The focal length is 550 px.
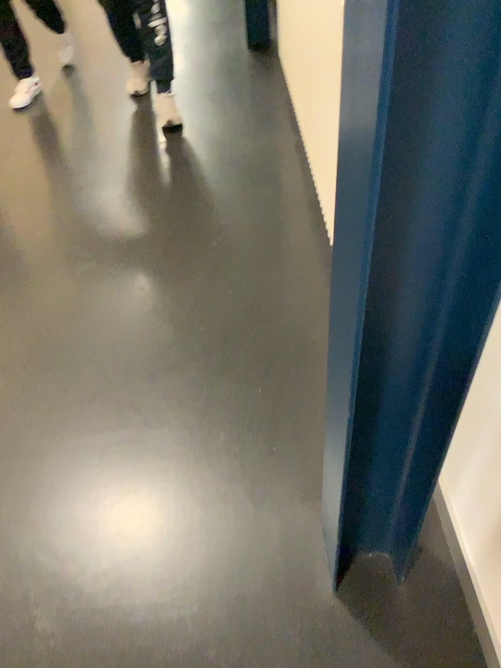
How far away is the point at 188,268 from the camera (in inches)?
80.2

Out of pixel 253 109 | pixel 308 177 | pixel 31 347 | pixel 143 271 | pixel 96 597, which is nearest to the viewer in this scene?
pixel 96 597

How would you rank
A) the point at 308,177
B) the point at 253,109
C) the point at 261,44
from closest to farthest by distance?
the point at 308,177, the point at 253,109, the point at 261,44

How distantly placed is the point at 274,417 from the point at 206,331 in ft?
1.33

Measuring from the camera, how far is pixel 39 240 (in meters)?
2.26

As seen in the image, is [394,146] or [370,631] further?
[370,631]

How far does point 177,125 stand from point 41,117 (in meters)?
0.84

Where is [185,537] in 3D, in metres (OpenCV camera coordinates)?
(-0.15, 0.51, 1.33)

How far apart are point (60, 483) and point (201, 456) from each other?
0.38 m

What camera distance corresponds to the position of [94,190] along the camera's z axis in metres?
2.49

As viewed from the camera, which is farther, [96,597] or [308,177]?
[308,177]

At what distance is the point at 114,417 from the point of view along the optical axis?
5.24 ft

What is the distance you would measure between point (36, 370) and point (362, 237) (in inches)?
55.8

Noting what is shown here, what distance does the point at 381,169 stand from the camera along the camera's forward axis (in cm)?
57

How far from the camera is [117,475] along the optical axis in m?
1.46

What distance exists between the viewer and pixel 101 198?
243 cm

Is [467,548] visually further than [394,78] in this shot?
Yes

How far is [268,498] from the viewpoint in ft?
4.53

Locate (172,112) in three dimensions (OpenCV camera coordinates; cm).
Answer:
(-41, -113, 291)

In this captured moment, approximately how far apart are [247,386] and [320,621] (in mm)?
664

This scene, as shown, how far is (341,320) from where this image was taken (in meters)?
0.69

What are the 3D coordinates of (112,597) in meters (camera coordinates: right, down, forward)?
(-0.31, 0.61, 1.25)

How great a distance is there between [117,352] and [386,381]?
115 centimetres
